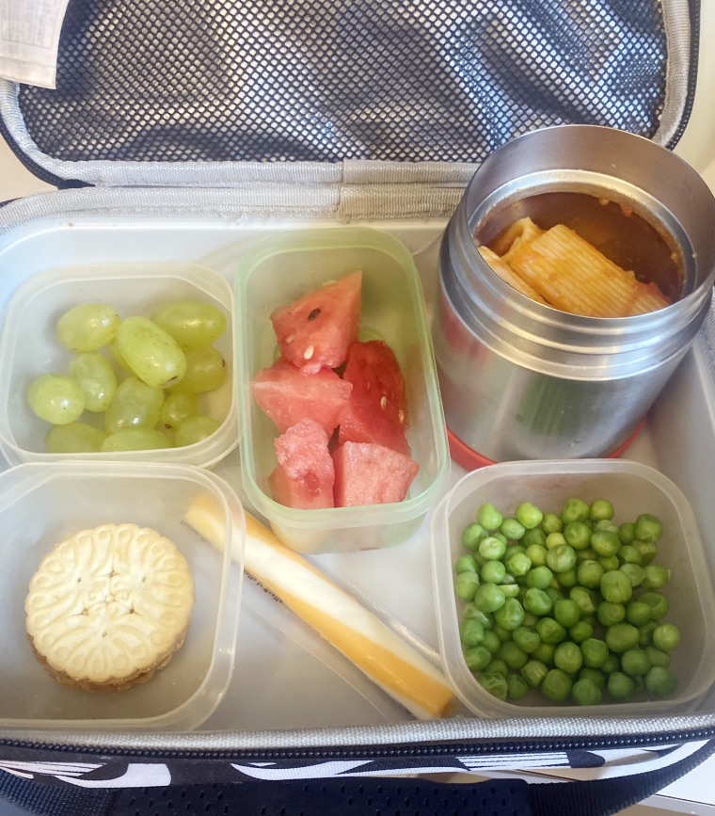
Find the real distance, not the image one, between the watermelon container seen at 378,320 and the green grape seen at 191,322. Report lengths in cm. 7.4
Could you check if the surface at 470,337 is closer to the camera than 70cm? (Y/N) Y
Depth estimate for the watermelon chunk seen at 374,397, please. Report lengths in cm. 37.6
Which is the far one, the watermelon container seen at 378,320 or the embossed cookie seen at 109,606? watermelon container
